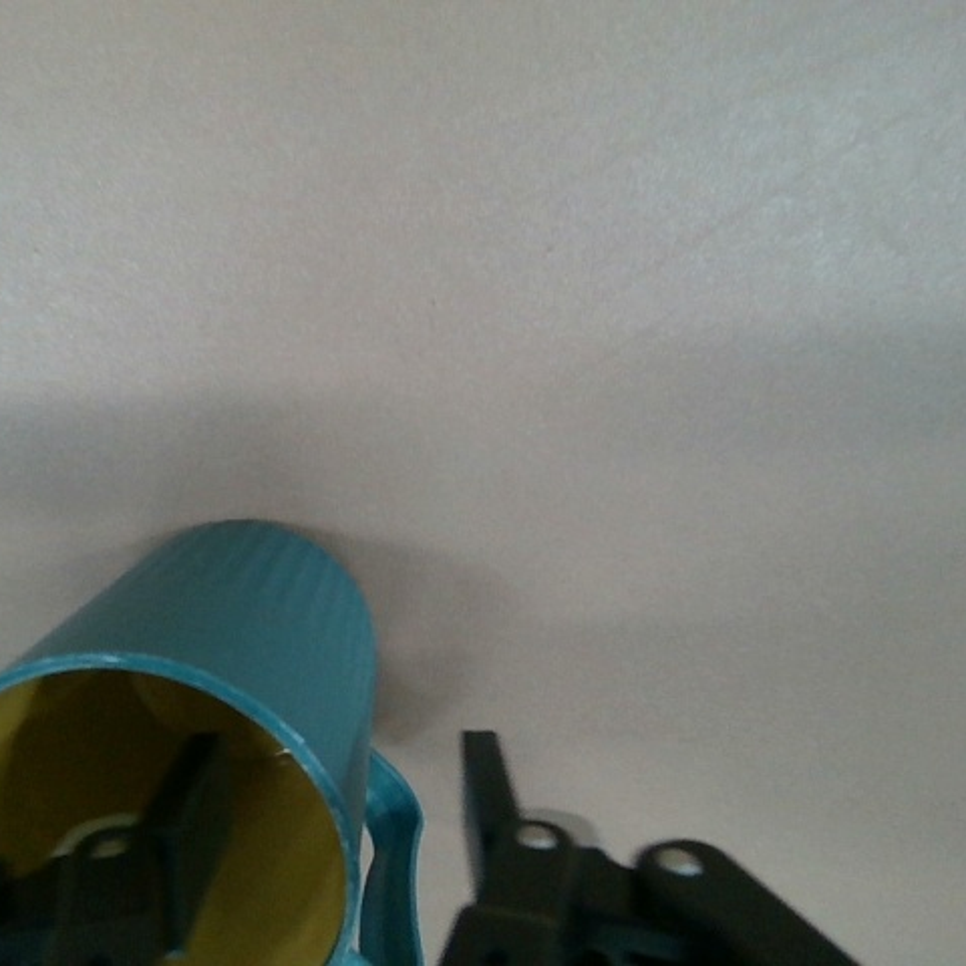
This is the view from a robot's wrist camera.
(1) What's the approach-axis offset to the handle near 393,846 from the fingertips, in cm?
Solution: 3.7 cm.
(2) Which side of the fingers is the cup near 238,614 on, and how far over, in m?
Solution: 0.019 m left.
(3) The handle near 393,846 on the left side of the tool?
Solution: No.
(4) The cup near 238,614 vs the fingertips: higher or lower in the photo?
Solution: Higher.
